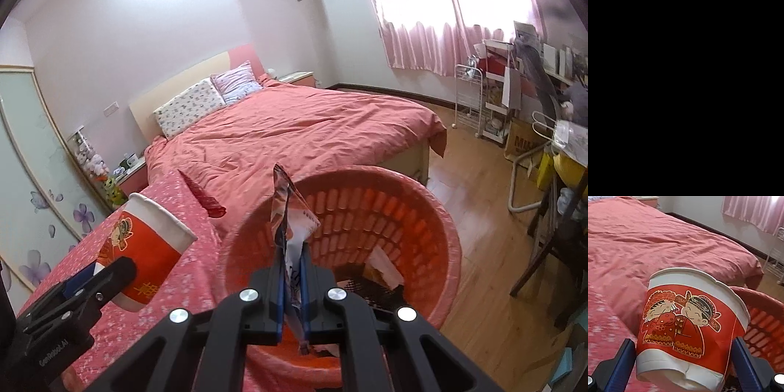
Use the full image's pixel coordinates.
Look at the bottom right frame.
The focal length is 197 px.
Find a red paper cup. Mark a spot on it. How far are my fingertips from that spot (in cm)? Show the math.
Where the fingertips would meet: pixel (683, 344), depth ≈ 13.1 cm
Red paper cup: pixel (691, 330), depth ≈ 10.5 cm
Ahead = object depth - fingertip depth = 10.5 - 13.1 = -2.6 cm
Right of the fingertips ≈ 0.4 cm
Down from the fingertips ≈ -1.5 cm
Straight-line distance = √(ahead² + right² + down²) = √((-2.6)² + 0.4² + (-1.5)²) = 3.0 cm
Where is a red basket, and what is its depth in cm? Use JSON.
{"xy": [777, 330], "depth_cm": 38.0}
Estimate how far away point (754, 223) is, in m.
2.268
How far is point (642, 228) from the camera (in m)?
1.307
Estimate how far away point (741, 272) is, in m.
1.096
